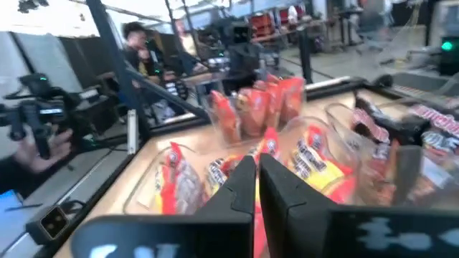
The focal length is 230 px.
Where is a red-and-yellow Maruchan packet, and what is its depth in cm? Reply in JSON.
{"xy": [224, 108], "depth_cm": 55.6}
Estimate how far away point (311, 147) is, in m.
0.310
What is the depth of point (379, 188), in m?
0.288
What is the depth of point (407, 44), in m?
4.052
